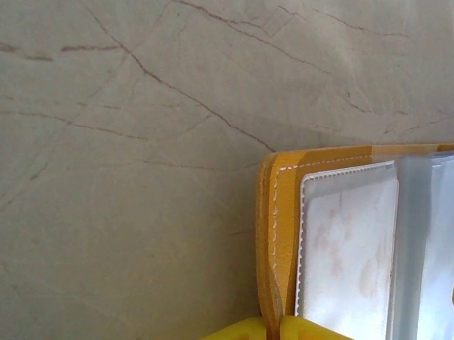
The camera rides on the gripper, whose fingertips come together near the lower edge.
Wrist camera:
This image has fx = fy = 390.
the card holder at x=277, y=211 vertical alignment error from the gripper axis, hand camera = Up by 1 inch.
